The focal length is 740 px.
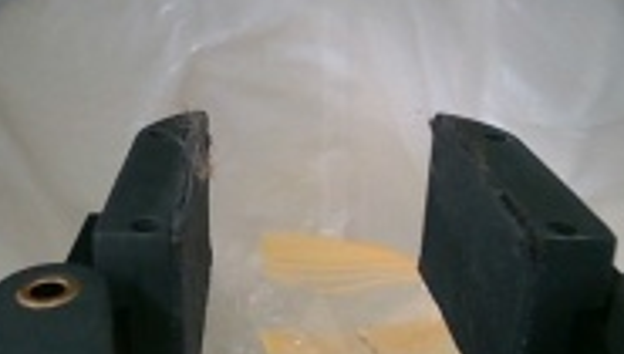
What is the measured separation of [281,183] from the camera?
33.6cm

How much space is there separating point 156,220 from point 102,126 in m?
0.185

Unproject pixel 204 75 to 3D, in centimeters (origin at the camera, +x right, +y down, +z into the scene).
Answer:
(-4.1, -3.8, 27.1)

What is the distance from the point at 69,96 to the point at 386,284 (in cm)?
18.6

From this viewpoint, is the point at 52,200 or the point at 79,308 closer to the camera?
the point at 79,308

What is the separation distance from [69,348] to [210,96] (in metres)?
0.223

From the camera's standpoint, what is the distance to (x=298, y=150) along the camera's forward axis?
0.326m

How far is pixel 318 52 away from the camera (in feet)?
0.955

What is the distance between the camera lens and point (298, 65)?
0.294 meters

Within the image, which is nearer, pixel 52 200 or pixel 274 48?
pixel 52 200

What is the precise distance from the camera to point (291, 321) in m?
0.351

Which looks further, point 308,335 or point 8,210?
point 308,335

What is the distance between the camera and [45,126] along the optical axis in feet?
0.762

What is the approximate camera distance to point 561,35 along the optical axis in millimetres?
224

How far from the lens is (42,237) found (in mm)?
244

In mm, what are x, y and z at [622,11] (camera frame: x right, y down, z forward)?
(83, -45, 202)

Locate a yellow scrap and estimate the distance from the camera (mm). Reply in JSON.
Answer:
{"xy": [338, 261], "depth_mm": 360}

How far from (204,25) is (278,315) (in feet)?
0.505
